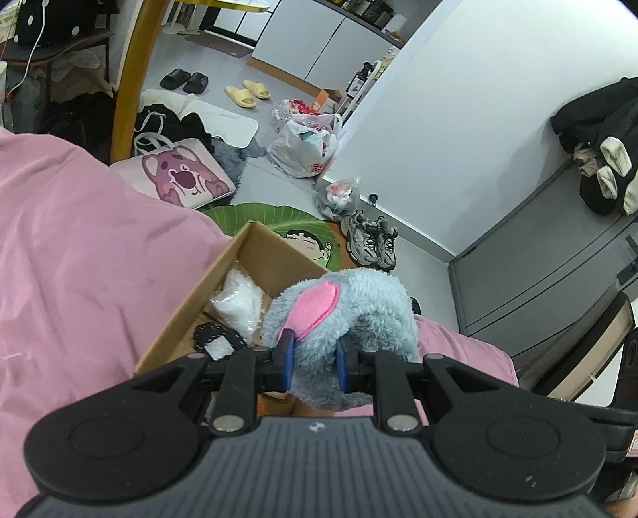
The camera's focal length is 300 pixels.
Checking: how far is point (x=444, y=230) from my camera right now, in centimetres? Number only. 149.0
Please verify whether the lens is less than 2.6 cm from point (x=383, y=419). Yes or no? no
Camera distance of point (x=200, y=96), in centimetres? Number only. 135.5
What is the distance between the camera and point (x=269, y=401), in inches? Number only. 11.4
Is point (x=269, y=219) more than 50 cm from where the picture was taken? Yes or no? yes
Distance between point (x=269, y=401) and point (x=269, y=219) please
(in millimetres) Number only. 884
